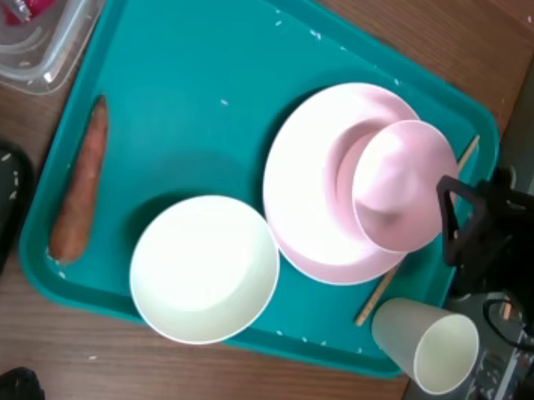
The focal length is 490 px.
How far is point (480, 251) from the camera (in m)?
0.359
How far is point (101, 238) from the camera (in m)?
0.388
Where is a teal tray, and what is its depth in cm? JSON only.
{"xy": [218, 47], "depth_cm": 40.0}
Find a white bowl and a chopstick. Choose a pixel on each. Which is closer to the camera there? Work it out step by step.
White bowl: at (205, 266), depth ≈ 40.7 cm
Chopstick: at (473, 146), depth ≈ 52.5 cm
Depths: 40.7 < 52.5
Closer to the camera: white bowl
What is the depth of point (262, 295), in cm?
40.8
